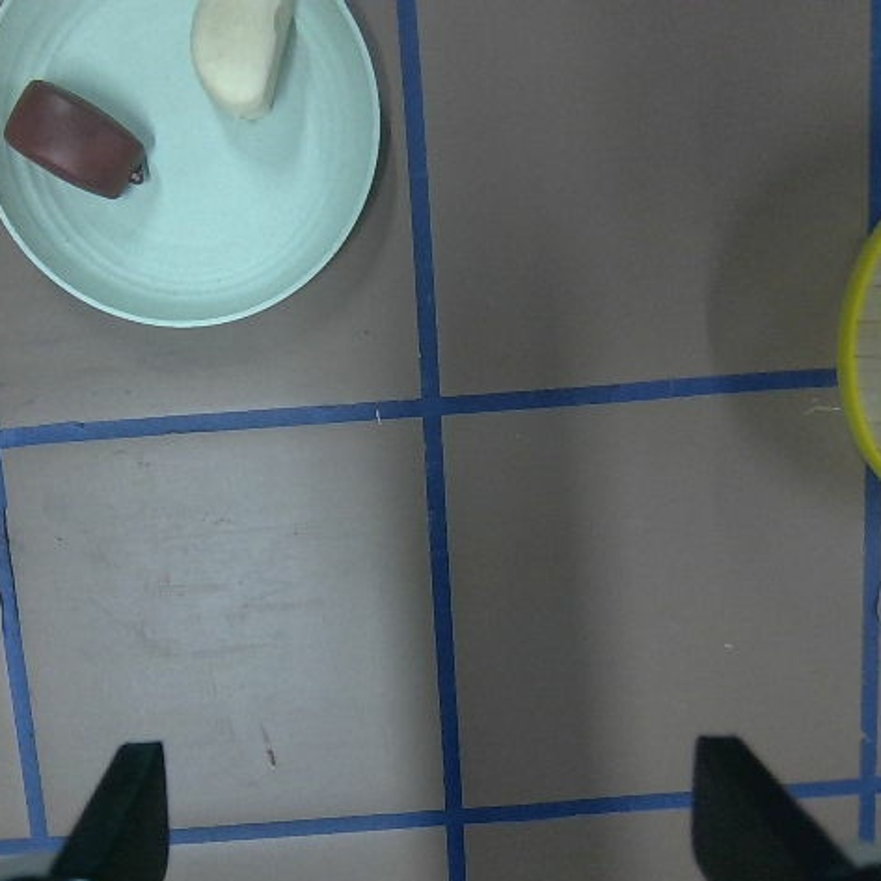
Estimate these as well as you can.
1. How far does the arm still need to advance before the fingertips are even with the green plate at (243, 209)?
0.308 metres ahead.
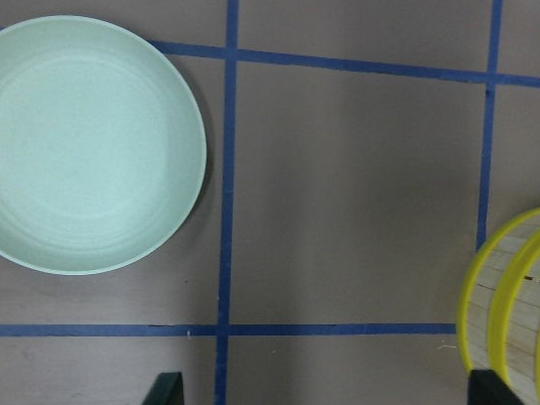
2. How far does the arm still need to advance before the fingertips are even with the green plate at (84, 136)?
0.235 metres ahead.
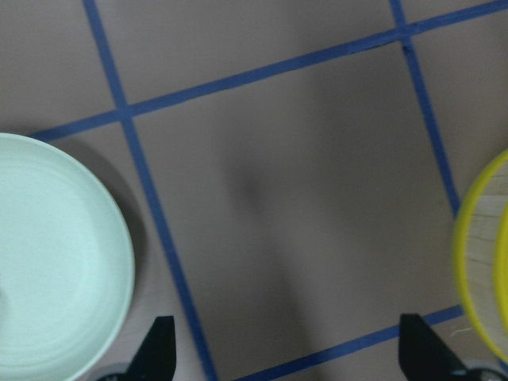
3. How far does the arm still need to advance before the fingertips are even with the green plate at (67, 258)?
0.135 metres ahead.
